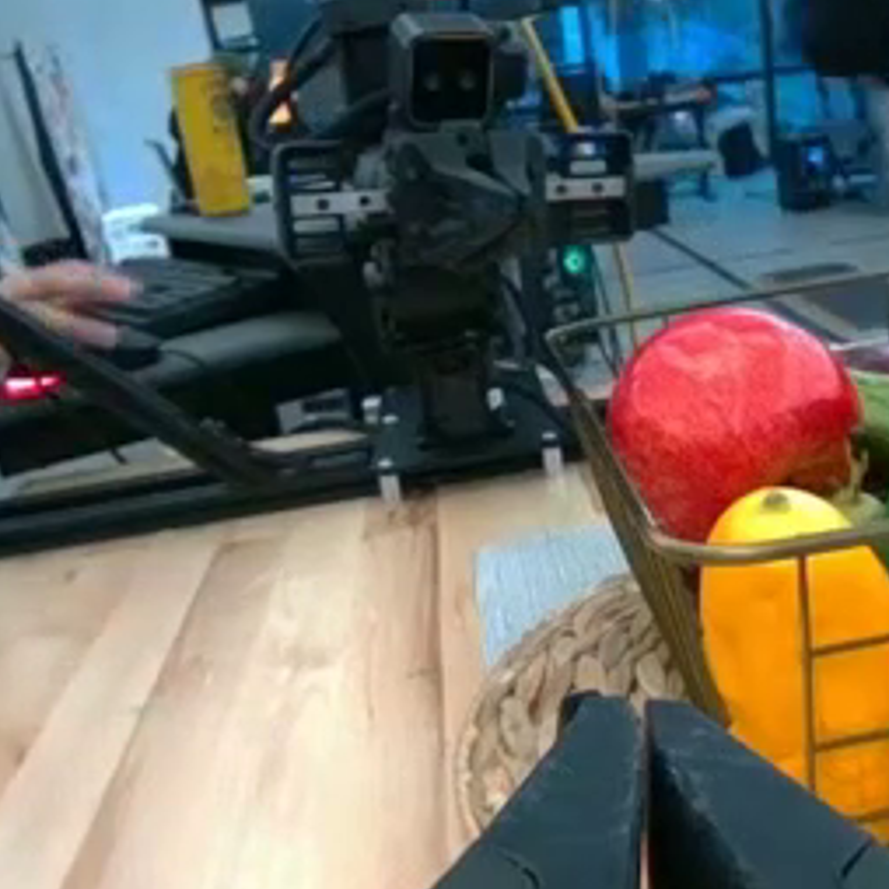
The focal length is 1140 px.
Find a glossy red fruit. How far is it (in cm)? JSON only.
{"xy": [733, 418], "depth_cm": 34.3}
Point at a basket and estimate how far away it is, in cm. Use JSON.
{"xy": [656, 544], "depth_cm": 27.6}
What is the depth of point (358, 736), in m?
0.466
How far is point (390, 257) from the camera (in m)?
0.677
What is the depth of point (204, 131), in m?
1.210
